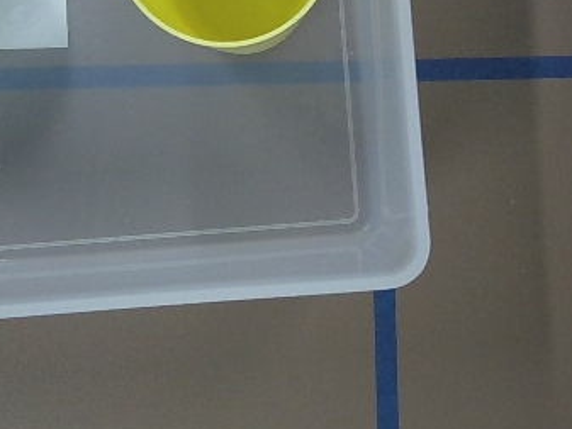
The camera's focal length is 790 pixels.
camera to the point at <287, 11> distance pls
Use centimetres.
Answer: 34.5 centimeters
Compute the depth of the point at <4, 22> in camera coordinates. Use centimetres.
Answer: 35.4 centimeters
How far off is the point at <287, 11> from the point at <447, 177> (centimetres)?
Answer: 10.2 centimeters
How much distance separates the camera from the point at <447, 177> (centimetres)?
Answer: 35.2 centimeters
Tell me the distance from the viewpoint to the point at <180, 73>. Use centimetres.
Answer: 35.3 centimeters
